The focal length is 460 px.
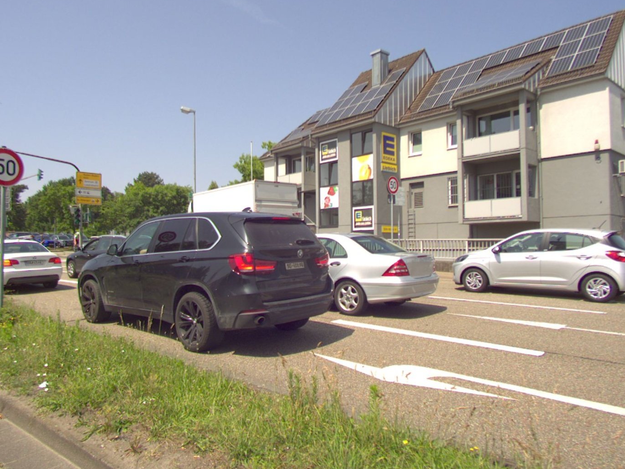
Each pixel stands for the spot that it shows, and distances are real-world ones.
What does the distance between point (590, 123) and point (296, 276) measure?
21042 millimetres

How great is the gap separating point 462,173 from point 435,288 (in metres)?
18.2

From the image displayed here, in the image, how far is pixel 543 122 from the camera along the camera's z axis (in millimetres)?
22675

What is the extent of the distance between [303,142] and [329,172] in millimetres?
3387

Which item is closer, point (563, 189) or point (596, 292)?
point (596, 292)

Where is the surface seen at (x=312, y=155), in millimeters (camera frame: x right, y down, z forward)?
(-55, -5704, 34210)

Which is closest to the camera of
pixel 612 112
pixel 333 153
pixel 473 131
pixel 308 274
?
pixel 308 274

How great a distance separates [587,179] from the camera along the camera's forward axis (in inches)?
847

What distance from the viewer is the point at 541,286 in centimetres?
1033

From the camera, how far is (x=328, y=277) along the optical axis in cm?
555

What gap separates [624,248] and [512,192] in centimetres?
1868

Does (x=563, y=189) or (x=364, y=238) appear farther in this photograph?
(x=563, y=189)

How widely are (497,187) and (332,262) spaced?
69.2 ft

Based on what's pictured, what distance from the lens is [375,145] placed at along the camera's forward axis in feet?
98.2

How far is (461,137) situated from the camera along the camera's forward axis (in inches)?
1138

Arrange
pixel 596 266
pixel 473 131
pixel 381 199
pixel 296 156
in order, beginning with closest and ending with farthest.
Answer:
pixel 596 266, pixel 473 131, pixel 381 199, pixel 296 156

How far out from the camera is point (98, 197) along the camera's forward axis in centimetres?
3143

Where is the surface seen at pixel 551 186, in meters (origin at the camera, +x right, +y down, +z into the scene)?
(11.12, -2.19, 22.50)

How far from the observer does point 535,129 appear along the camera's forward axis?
2279cm

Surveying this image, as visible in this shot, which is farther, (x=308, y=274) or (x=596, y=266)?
(x=596, y=266)

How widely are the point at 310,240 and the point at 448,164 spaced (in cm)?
2179

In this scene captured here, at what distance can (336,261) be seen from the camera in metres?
5.77

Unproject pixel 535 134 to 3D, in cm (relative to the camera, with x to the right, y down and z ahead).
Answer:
(1047, -460, 2259)
